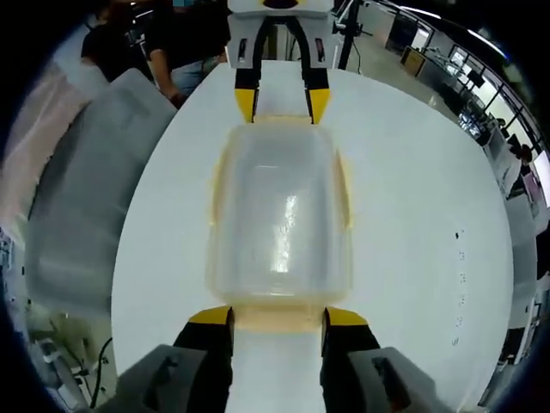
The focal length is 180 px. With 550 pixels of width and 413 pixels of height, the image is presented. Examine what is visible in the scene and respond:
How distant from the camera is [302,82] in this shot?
334mm

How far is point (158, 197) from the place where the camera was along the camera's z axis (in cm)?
22.8

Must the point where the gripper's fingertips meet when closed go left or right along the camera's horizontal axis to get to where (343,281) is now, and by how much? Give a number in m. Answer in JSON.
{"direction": "right", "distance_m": 0.067}

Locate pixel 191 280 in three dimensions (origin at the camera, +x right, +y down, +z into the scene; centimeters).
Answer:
(-10.3, 7.0, 19.3)

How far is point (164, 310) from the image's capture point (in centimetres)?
17.8

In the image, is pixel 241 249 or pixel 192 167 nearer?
pixel 241 249

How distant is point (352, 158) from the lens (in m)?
0.255

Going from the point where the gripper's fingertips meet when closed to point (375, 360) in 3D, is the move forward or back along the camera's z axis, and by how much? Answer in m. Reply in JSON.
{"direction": "back", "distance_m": 0.082}

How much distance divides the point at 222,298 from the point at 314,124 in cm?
21.9

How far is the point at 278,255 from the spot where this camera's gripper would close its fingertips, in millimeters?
69

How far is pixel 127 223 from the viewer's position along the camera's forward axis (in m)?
0.215

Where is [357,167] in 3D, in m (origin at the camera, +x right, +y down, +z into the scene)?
(0.124, -0.083, 0.250)

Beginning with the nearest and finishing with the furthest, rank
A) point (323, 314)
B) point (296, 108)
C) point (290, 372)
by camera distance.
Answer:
point (323, 314) → point (290, 372) → point (296, 108)

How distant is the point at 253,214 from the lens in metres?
0.206

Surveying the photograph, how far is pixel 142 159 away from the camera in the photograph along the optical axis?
27.9 cm

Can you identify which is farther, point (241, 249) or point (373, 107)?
point (373, 107)

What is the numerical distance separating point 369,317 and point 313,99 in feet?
0.838

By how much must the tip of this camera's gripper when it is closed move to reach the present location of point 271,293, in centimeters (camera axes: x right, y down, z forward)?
(-1.7, 2.0, 5.1)

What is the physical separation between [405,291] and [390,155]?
0.756 ft

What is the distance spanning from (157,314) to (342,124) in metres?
0.420

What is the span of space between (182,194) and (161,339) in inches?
8.02

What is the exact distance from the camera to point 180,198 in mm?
228

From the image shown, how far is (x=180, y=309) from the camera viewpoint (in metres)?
0.180

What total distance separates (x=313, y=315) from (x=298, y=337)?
0.318ft

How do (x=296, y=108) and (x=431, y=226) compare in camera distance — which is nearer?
(x=431, y=226)

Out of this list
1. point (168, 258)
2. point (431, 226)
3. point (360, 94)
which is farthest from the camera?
point (360, 94)

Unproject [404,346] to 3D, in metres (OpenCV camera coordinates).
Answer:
(0.182, 0.178, 0.163)
